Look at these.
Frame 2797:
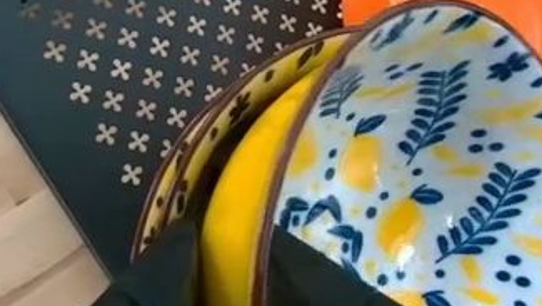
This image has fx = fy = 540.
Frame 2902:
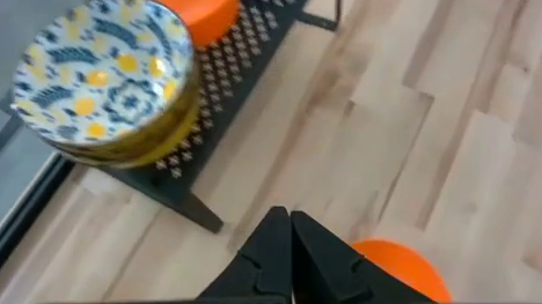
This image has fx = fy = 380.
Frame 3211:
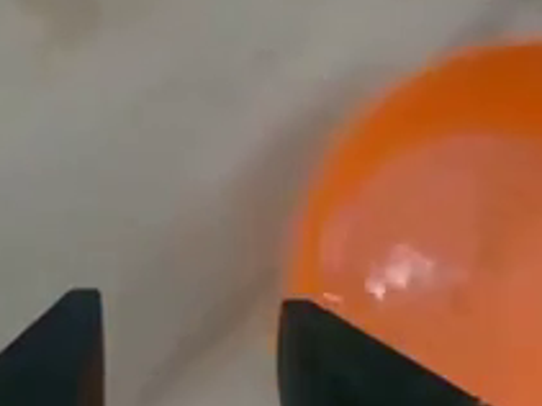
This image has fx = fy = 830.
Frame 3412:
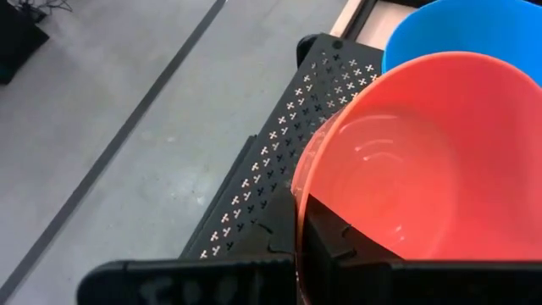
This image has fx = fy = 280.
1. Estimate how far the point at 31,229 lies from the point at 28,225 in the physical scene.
3.0 cm
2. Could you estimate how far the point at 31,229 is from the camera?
142.7 cm
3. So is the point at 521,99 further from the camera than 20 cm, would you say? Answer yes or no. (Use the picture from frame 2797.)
no
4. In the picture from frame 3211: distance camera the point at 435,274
24.0 cm
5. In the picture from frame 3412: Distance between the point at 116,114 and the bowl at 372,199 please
178.7 cm
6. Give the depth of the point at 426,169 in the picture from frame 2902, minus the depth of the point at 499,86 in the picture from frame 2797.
26.3 cm
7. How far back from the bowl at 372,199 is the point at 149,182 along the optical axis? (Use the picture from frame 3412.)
124.9 cm
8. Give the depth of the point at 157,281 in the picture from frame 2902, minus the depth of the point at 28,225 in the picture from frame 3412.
-104.4 cm
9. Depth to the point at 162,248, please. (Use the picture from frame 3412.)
124.4 cm
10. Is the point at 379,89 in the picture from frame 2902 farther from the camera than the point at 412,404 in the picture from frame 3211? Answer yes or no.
yes
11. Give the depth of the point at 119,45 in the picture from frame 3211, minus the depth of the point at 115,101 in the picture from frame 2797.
5.6 cm
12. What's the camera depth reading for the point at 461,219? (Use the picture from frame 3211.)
24.2 cm
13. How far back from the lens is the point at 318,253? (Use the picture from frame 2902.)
7.7 cm
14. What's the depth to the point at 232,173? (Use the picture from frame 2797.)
9.9 cm
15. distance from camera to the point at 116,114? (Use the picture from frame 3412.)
161.4 cm
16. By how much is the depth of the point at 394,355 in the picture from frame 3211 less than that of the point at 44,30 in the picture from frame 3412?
196.2 cm
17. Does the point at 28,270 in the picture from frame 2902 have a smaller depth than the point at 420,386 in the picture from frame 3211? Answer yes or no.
no
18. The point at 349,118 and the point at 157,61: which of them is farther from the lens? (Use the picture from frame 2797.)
the point at 157,61
